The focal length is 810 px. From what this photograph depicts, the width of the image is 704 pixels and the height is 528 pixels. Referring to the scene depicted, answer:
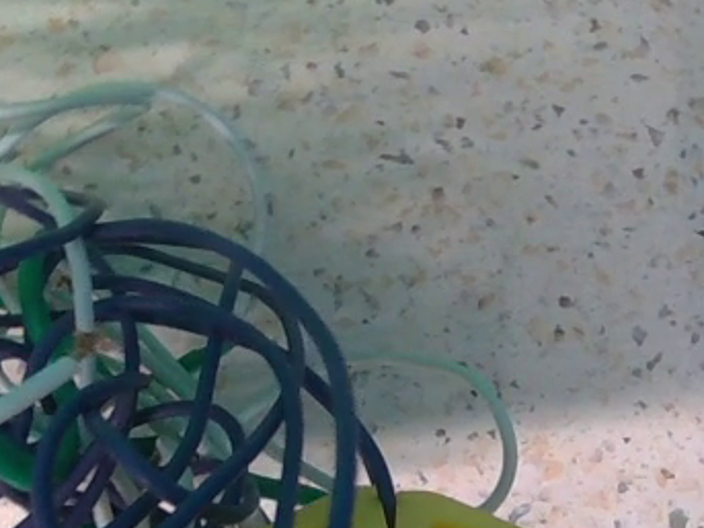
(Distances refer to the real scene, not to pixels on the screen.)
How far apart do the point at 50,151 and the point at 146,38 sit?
25 millimetres

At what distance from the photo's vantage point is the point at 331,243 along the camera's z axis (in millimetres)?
137

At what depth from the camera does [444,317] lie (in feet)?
0.452

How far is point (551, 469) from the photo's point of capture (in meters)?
0.140

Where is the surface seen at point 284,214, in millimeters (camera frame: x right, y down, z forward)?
(-11, -8, 136)

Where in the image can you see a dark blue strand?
[384, 481]

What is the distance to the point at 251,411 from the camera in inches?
5.38

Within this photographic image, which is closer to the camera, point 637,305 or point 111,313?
point 111,313

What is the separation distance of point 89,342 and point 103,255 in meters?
0.023

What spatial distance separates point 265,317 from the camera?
0.449ft

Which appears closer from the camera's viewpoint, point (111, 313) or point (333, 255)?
point (111, 313)

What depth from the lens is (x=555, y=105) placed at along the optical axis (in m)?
0.135

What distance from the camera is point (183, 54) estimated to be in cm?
13.4

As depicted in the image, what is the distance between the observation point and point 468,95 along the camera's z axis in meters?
0.135

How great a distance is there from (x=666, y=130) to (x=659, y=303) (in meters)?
0.030

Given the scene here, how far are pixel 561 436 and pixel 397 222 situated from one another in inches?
1.85

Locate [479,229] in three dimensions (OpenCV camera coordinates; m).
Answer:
(0.022, -0.006, 0.137)
